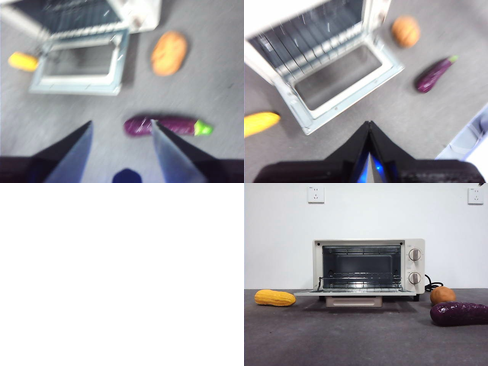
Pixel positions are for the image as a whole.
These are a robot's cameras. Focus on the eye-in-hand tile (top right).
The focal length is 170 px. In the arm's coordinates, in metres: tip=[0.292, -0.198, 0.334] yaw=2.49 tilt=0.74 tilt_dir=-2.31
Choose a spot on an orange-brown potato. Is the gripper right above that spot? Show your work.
Orange-brown potato: at (406, 31)
Spot straight below the gripper: (358, 152)
Error right in the image ≈ 0.124 m
Error up in the image ≈ 0.317 m
Image right, in the arm's axes = (cos(yaw), sin(yaw)) = (cos(2.49), sin(2.49)) = (-0.795, 0.606)
Image up, in the arm's axes = (-sin(yaw), cos(yaw)) = (-0.606, -0.795)
Move = error right × image right + error up × image up = 0.124 × (-0.795, 0.606) + 0.317 × (-0.606, -0.795) = (-0.291, -0.177) m
Target = tip + move = (0.292, -0.198) + (-0.291, -0.177) = (0.001, -0.375) m
Distance to move = √((-0.291)² + (-0.177)²) = 0.341 m
Lined up (within 0.02 m)? 0.341 ≥ 0.02, so no
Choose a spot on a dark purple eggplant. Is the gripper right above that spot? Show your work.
Dark purple eggplant: at (434, 73)
Spot straight below the gripper: (358, 152)
Error right in the image ≈ 0.205 m
Error up in the image ≈ 0.205 m
Image right, in the arm's axes = (cos(yaw), sin(yaw)) = (cos(2.49), sin(2.49)) = (-0.795, 0.606)
Image up, in the arm's axes = (-sin(yaw), cos(yaw)) = (-0.606, -0.795)
Move = error right × image right + error up × image up = 0.205 × (-0.795, 0.606) + 0.205 × (-0.606, -0.795) = (-0.287, -0.039) m
Target = tip + move = (0.292, -0.198) + (-0.287, -0.039) = (0.005, -0.237) m
Distance to move = √((-0.287)² + (-0.039)²) = 0.290 m
Lined up (within 0.02 m)? 0.290 ≥ 0.02, so no
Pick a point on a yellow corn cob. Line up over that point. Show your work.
Yellow corn cob: at (259, 122)
Spot straight below the gripper: (358, 152)
Error right in the image ≈ -0.227 m
Error up in the image ≈ 0.062 m
Image right, in the arm's axes = (cos(yaw), sin(yaw)) = (cos(2.49), sin(2.49)) = (-0.795, 0.606)
Image up, in the arm's axes = (-sin(yaw), cos(yaw)) = (-0.606, -0.795)
Move = error right × image right + error up × image up = -0.227 × (-0.795, 0.606) + 0.062 × (-0.606, -0.795) = (0.143, -0.187) m
Target = tip + move = (0.292, -0.198) + (0.143, -0.187) = (0.435, -0.385) m
Distance to move = √(0.143² + (-0.187)²) = 0.235 m
Lined up before the move (within 0.02 m)? 0.235 ≥ 0.02, so no
